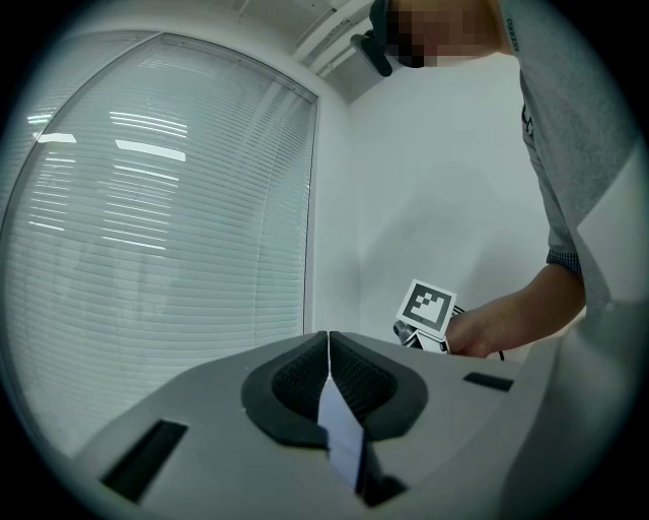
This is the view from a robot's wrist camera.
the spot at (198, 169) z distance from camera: 33.9 centimetres
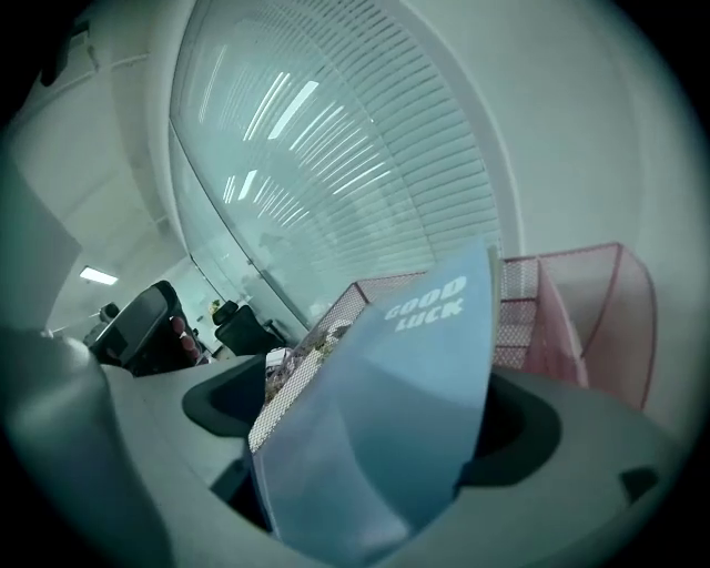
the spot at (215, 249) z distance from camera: 114.4 centimetres
